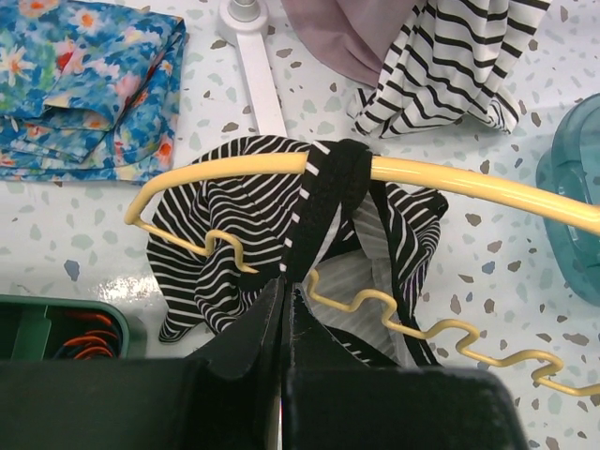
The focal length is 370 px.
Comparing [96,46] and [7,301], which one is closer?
[7,301]

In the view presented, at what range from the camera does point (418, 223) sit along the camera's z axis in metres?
0.323

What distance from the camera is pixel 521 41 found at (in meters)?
0.307

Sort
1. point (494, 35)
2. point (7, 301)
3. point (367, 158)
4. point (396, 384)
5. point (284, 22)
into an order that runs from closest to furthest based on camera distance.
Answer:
point (396, 384) → point (367, 158) → point (7, 301) → point (494, 35) → point (284, 22)

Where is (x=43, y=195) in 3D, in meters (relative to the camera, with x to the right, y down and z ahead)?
(-0.262, -0.032, 0.361)

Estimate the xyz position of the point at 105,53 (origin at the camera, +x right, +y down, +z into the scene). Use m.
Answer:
(-0.196, -0.170, 0.353)

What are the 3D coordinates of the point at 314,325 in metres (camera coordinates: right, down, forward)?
(0.002, 0.026, 0.096)

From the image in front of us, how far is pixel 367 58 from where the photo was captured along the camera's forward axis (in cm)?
42.9

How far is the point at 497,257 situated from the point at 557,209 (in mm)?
328

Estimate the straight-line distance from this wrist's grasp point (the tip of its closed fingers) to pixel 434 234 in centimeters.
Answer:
22.0

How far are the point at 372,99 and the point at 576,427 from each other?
40.0 cm

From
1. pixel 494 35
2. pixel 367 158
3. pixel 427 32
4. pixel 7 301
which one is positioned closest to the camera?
pixel 367 158

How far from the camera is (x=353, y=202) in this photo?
0.132 m

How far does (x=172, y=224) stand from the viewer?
1.076 feet

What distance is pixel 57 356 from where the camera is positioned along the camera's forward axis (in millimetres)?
278

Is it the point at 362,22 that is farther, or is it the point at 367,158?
the point at 362,22

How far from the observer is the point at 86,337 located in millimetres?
284

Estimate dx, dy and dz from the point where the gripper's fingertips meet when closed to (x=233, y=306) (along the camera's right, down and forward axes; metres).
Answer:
(-0.048, 0.037, 0.137)

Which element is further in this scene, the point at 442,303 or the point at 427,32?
the point at 442,303

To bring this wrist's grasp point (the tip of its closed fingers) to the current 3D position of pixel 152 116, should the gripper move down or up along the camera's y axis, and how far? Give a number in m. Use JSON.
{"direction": "up", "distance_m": 0.131}

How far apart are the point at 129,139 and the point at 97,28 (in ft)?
0.417

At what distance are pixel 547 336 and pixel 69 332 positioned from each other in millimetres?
467

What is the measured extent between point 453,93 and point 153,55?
0.980 ft

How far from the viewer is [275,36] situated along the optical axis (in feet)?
1.438

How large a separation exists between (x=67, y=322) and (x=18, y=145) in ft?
0.653

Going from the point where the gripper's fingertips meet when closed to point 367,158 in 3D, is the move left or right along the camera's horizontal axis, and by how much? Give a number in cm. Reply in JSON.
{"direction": "right", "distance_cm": 2.9}

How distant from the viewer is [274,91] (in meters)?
0.399
